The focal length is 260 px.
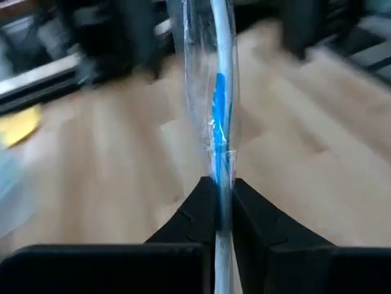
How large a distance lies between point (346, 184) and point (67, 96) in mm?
529

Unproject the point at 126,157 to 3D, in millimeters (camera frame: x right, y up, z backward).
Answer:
(-102, -15, -392)

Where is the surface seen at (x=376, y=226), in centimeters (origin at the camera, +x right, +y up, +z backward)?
(17.8, -7.8, -25.3)

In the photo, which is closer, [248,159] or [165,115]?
[248,159]

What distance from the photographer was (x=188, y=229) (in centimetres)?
6.5

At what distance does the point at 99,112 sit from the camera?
1.595 ft

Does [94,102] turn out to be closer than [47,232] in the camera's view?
No

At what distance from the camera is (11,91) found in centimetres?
58.9

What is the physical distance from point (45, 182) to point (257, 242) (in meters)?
0.405

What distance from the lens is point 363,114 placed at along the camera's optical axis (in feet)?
1.167

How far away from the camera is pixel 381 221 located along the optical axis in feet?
0.839

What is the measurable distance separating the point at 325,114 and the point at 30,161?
46.1 centimetres

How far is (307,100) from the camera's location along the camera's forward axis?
1.309 ft

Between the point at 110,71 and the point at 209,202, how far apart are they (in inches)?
21.15

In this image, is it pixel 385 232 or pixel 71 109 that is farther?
pixel 71 109

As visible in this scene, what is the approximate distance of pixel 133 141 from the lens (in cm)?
41.3

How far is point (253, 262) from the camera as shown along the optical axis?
0.068m
